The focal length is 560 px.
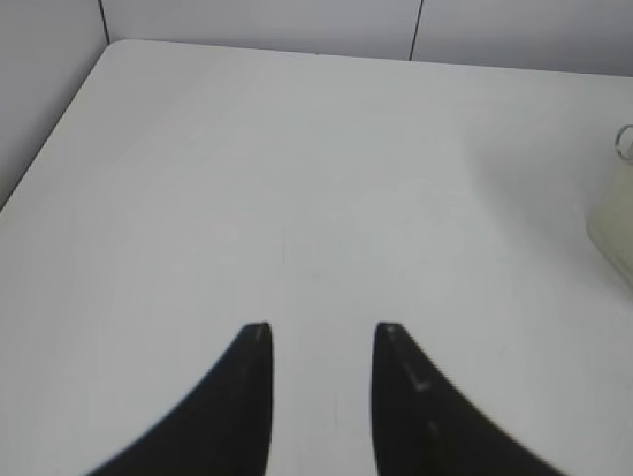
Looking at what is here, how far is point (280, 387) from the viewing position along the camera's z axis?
0.383 meters

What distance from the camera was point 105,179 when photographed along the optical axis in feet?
1.676

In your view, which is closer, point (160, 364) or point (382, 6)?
point (160, 364)

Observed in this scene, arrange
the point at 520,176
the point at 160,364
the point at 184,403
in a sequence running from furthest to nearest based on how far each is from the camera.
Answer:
the point at 520,176 → the point at 160,364 → the point at 184,403

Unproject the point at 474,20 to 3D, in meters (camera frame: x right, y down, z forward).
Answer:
(0.194, -0.266, 0.686)

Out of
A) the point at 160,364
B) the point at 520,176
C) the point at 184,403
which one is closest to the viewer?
the point at 184,403

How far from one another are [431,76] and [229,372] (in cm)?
63.1

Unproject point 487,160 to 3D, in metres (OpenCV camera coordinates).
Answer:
(0.171, -0.077, 0.567)

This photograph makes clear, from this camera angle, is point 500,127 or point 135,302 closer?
point 135,302

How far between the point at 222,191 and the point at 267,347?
1.354ft

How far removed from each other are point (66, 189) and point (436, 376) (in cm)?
47.6

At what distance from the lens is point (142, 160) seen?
0.531 metres

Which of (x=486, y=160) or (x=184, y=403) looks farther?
(x=486, y=160)

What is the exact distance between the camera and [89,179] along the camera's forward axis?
51.0 cm

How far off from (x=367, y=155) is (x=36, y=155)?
0.330 metres

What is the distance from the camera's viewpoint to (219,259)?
454 millimetres

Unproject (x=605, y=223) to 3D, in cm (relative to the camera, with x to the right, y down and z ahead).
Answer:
(24.1, -1.3, 47.9)

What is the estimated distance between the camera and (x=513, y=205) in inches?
20.67

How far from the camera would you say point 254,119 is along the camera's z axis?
58.7 centimetres

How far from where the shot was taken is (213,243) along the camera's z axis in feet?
1.525

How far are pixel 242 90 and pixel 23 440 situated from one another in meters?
0.406

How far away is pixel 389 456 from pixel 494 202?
0.454m

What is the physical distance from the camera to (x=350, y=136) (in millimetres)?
577
